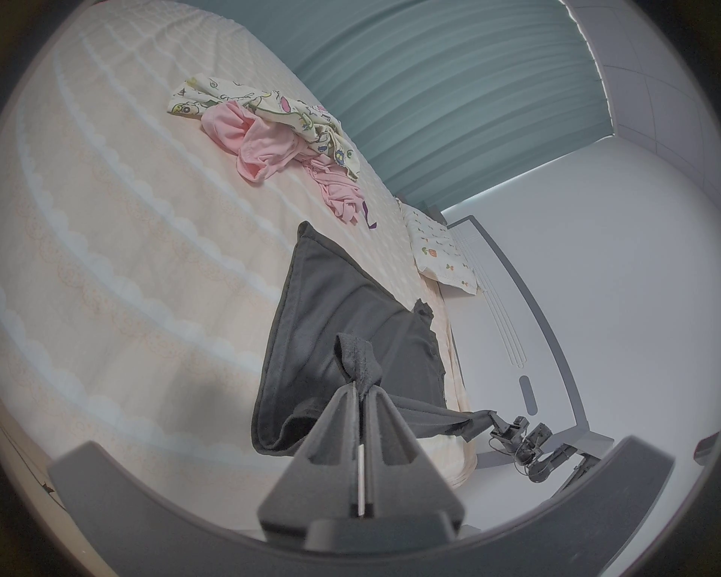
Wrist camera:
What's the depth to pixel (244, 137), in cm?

The camera is 18.9 centimeters from pixel (244, 137).

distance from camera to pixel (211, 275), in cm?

The camera is 14.6 centimeters from pixel (211, 275).

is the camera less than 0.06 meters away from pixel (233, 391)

no

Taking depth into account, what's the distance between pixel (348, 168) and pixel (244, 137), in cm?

I get 23.1 centimeters.

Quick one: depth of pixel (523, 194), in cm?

The depth is 109.8 centimeters.

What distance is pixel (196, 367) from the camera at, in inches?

I'd say 4.3 inches.

